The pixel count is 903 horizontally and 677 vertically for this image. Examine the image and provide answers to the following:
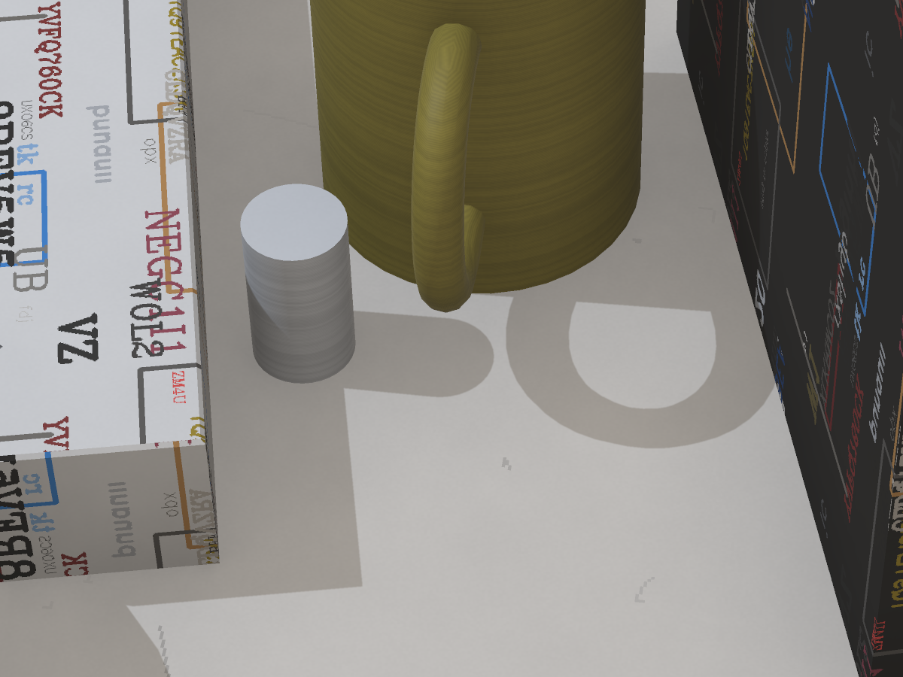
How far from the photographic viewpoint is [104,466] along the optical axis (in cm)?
61.3

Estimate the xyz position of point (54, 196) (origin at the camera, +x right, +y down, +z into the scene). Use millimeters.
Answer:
(-79, -28, 654)

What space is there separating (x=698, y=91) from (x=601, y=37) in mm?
75

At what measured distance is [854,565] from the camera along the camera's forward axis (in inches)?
23.90

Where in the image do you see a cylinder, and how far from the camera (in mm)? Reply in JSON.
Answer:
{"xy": [299, 283], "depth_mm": 647}

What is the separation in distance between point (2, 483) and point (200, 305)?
62 millimetres

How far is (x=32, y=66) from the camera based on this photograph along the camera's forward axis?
68.0cm

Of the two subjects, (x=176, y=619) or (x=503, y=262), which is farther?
(x=503, y=262)

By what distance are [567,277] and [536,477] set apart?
5.4 cm

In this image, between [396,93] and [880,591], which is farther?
[396,93]

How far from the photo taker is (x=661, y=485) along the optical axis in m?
0.649

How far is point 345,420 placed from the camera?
662 mm

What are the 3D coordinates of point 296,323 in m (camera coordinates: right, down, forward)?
(-0.031, -0.003, 0.656)

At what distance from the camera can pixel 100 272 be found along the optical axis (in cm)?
64.0

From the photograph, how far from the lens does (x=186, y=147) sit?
0.663 meters

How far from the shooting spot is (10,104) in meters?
0.672

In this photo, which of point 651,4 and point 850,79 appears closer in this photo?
point 850,79

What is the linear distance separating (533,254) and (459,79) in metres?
0.070
